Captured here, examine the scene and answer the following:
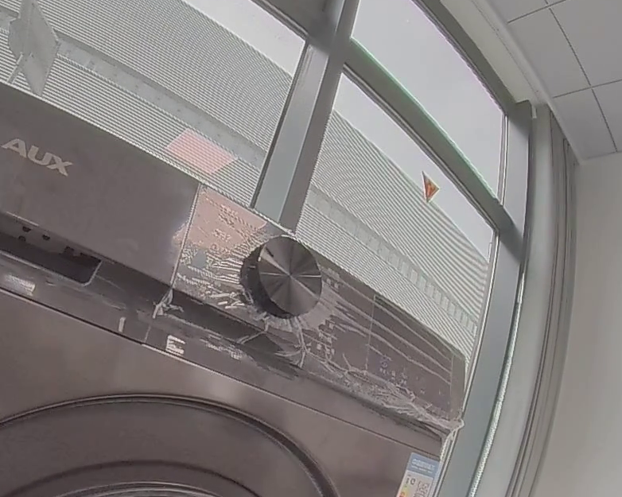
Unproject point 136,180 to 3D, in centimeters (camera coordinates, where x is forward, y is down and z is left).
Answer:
(25.0, -4.7, 10.8)

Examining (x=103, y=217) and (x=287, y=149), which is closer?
(x=103, y=217)

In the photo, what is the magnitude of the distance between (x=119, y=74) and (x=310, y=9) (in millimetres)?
807

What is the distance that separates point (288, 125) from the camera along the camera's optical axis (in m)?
1.358

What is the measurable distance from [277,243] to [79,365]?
0.525ft

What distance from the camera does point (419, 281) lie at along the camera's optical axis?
1827mm

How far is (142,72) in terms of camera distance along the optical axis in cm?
111.2

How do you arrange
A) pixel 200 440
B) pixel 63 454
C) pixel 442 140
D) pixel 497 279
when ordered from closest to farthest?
pixel 63 454 < pixel 200 440 < pixel 442 140 < pixel 497 279

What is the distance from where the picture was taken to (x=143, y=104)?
3.624 feet

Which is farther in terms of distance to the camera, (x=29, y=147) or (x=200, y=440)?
(x=200, y=440)

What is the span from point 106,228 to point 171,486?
7.14 inches

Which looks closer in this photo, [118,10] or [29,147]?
[29,147]

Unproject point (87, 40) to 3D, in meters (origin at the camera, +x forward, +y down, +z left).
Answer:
(1.005, -0.613, 0.567)

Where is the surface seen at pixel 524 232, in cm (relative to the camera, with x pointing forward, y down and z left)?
(234.4, -12.3, -119.6)

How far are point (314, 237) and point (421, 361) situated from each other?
0.990 metres

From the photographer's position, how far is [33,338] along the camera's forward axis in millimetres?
193

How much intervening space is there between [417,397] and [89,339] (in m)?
0.311

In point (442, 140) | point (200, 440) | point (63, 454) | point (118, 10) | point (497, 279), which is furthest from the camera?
point (497, 279)

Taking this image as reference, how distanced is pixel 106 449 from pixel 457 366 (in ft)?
1.280

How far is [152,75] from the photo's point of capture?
1133 millimetres

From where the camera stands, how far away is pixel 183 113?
1.188m

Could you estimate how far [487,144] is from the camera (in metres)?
2.412

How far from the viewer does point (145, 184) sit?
0.254 meters
